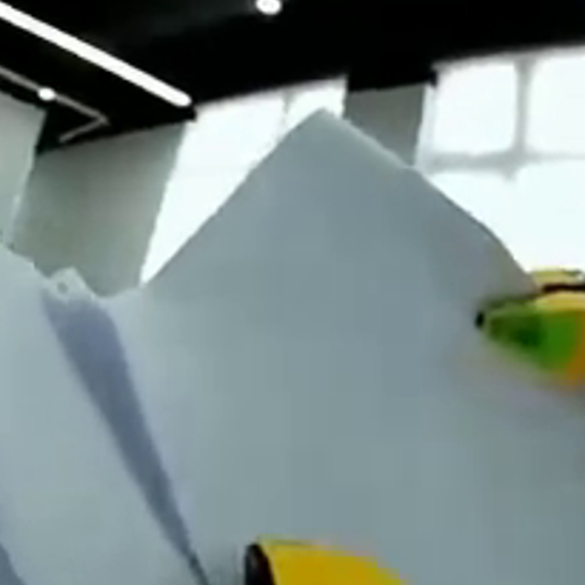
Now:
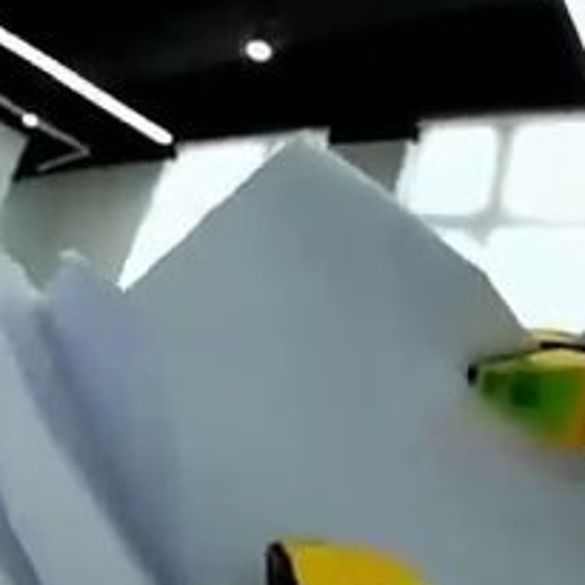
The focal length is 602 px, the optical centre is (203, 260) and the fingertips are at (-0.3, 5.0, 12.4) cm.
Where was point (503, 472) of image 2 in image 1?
[512, 417]
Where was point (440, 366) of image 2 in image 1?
[449, 316]
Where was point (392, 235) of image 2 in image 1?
[400, 200]
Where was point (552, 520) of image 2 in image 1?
[562, 464]
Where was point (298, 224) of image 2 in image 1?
[309, 200]
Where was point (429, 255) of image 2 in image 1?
[436, 215]
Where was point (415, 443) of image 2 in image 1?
[423, 398]
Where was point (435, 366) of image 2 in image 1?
[443, 317]
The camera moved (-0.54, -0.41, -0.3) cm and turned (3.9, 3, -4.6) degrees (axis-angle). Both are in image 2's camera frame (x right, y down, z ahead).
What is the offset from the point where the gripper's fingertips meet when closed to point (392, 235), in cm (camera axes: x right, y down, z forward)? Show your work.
In image 1: (400, 200)
Lens distortion: too large to triangulate
Estimated depth ≈ 17.4 cm
Right of the camera ≈ 5.7 cm
Down from the camera ≈ -0.8 cm
From the fingertips = (right, down, depth) − fingertips = (5.7, -0.8, 17.4) − (-0.3, 5.0, 12.4) = (6.0, -5.8, 5.0) cm
Would closing now pinch that exact spot? no
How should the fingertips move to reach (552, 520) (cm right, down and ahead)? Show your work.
In image 1: (562, 464)
Lens distortion: too large to triangulate
Estimated depth ≈ 16.5 cm
Right of the camera ≈ 11.8 cm
Down from the camera ≈ 8.8 cm
From the fingertips = (right, down, depth) − fingertips = (11.8, 8.8, 16.5) − (-0.3, 5.0, 12.4) = (12.1, 3.8, 4.1) cm
Would closing now pinch that exact spot? no
